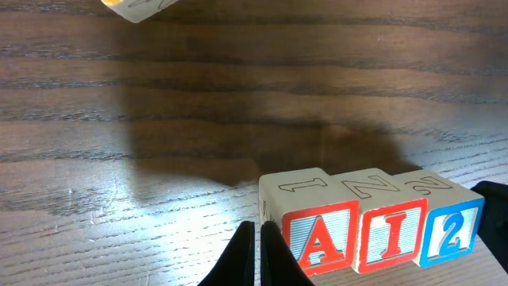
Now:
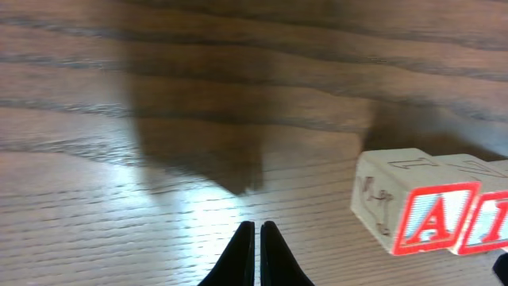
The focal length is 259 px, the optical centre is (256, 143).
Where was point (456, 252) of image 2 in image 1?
[357, 270]
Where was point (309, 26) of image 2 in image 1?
[177, 62]
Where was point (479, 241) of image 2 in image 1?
[380, 257]
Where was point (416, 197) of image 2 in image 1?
[292, 221]
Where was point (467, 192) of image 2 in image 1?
[347, 211]
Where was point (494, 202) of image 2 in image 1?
[383, 218]
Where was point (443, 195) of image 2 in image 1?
[321, 217]
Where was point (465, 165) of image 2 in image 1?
[366, 181]
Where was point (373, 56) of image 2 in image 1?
[251, 84]
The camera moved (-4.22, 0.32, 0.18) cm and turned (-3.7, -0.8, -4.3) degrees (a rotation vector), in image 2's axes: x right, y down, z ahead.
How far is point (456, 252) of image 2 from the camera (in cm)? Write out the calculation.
Same point in image 1: (357, 270)
Lens distortion: small
Without the rotation = (357, 270) rotated by (3.7, 0.8, 4.3) degrees = (349, 258)
Shift in x = 349 − 456 = -107 px
Pixels from centre = 349 − 256 = 93 px
Depth = (focal length × move right − pixels from centre × move ahead) ÷ shift = (259 × (-4.22) − 93 × 0.18) ÷ (-107) = (-1092.98 − 16.74) ÷ (-107) = -1109.72 ÷ (-107) = 10.4 cm
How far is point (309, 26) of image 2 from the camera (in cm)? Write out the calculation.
Same point in image 1: (177, 62)
Lens distortion: small
Without the rotation = (177, 62) rotated by (3.7, 0.8, 4.3) degrees = (186, 38)
Shift in x = 186 − 309 = -123 px
Pixels from centre = 186 − 256 = -70 px
Depth = (focal length × move right − pixels from centre × move ahead) ÷ shift = (259 × (-4.22) − (-70) × 0.18) ÷ (-123) = (-1092.98 − (-12.6)) ÷ (-123) = -1080.38 ÷ (-123) = 8.8 cm
